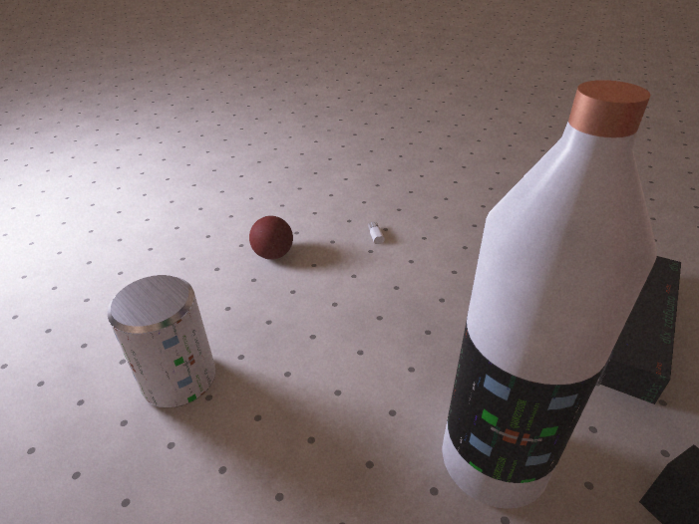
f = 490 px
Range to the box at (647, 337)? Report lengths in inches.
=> 18.7 inches
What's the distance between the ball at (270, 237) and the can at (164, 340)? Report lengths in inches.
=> 9.0 inches
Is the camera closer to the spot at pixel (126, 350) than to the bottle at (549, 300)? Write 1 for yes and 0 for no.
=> 0
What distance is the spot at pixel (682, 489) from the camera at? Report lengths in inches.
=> 13.7 inches
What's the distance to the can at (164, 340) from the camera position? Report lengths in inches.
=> 15.9 inches
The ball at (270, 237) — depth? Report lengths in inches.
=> 23.7 inches
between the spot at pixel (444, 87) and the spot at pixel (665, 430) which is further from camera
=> The spot at pixel (444, 87)
